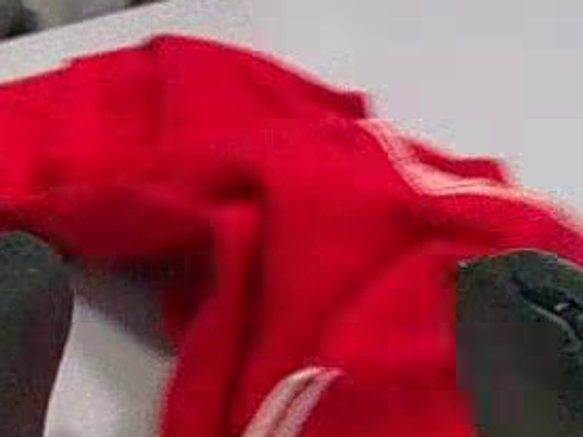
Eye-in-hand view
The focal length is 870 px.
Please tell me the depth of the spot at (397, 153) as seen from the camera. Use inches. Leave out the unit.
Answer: 13.1
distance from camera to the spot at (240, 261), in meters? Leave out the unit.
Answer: 0.236
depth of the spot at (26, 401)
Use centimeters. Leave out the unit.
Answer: 7.9
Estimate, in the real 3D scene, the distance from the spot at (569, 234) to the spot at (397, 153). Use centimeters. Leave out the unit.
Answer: 6.8
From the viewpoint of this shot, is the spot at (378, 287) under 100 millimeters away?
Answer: no
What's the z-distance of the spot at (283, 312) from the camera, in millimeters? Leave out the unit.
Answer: 232
